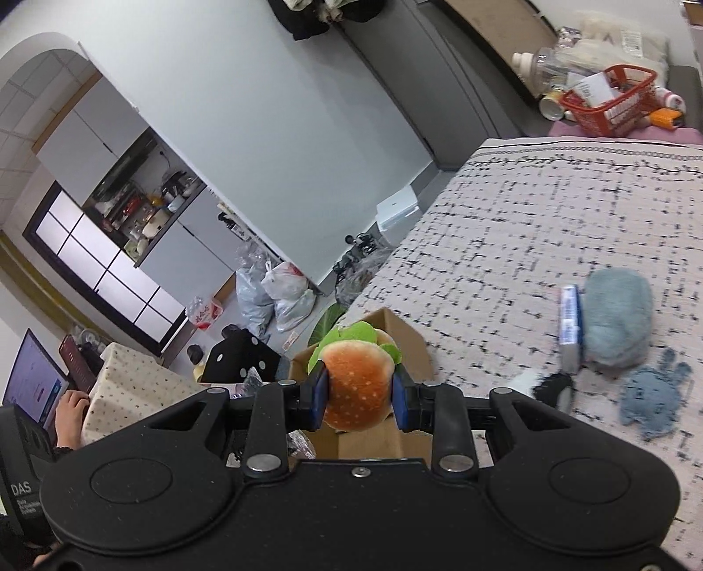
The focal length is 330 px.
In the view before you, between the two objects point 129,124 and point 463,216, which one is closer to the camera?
point 463,216

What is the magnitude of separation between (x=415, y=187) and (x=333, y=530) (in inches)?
67.19

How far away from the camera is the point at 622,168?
0.339 meters

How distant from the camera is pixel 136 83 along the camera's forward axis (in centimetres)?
89.6

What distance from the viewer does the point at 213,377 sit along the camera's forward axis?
1232 mm

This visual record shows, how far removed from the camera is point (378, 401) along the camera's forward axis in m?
0.122

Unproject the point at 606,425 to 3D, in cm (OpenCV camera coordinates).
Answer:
(20.8, 11.5, 20.2)

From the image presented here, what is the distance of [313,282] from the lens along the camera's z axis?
1537 millimetres

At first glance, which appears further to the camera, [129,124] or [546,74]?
[129,124]

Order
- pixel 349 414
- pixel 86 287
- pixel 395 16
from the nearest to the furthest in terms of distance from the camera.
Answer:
pixel 349 414
pixel 395 16
pixel 86 287

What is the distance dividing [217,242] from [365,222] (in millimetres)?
1373

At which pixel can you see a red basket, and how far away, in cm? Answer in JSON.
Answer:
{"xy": [610, 105], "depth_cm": 35.1}

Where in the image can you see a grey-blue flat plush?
(654, 395)

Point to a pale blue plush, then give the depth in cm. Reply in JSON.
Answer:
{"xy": [615, 316], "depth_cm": 20.1}

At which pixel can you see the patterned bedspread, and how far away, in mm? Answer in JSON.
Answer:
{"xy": [527, 219], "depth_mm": 418}

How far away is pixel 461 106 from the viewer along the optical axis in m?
1.186

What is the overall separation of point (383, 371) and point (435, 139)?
1.645m

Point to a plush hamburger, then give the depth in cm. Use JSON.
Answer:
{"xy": [358, 377], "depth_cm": 12.2}

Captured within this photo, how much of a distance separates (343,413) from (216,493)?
0.083 m

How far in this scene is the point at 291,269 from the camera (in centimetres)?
149.9

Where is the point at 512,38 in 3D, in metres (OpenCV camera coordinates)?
(0.372, -0.620, 0.562)

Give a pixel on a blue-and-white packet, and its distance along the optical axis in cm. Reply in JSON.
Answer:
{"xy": [570, 323], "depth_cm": 24.6}

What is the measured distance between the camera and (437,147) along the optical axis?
5.116 feet
